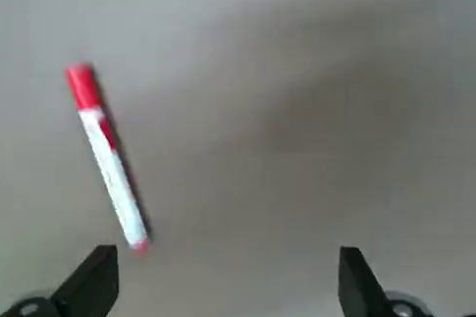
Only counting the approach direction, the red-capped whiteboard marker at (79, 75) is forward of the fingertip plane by 10.2 cm.
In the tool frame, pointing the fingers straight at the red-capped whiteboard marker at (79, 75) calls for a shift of 10.6 cm to the left and 7.4 cm up.
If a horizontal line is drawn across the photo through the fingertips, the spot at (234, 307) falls below it.
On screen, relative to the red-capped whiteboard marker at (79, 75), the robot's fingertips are lower.
